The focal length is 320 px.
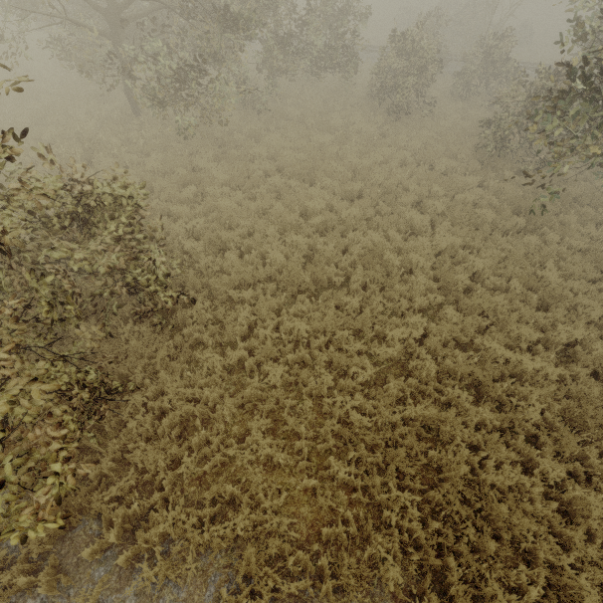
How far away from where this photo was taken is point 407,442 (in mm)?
5486

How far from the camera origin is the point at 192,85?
10.6 meters

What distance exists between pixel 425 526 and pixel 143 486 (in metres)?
4.63

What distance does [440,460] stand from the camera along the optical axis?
565 centimetres

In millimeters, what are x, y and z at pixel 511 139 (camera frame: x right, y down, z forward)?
(8352, -6414, 12554)

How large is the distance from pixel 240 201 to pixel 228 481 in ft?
26.5

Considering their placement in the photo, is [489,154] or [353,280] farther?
[489,154]

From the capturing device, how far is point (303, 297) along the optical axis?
7894 mm

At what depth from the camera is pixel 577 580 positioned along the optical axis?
4.39 meters

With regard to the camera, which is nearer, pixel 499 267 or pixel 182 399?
pixel 182 399

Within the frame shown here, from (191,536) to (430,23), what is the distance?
91.7 ft

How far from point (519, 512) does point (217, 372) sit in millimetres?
5611

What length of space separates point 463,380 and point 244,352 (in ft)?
15.5

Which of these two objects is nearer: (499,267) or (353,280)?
(353,280)

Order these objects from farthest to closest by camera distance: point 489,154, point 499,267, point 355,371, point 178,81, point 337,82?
1. point 337,82
2. point 489,154
3. point 178,81
4. point 499,267
5. point 355,371

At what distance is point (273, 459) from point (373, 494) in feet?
5.71

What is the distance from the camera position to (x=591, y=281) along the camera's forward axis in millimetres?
9270

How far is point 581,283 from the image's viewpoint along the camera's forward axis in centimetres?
888

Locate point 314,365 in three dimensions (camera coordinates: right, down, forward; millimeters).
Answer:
(269, 1282, 6353)

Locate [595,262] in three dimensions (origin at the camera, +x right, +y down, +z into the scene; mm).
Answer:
(8745, -1168, 9385)

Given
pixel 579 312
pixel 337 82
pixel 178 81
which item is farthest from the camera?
pixel 337 82

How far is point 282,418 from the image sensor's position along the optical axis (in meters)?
6.15

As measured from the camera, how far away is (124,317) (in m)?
7.44
